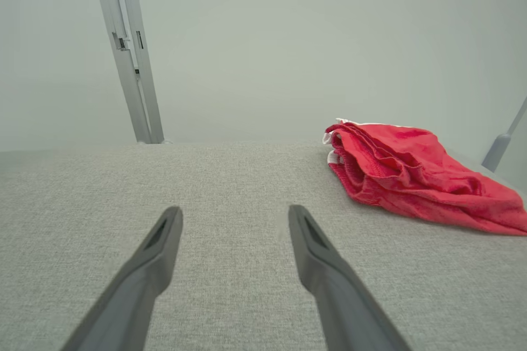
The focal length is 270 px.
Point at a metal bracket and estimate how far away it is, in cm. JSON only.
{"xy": [123, 20], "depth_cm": 57.1}
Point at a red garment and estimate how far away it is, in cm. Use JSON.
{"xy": [398, 172], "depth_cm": 23.3}
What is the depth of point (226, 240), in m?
0.227
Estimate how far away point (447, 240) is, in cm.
22.5
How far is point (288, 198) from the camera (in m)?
0.274
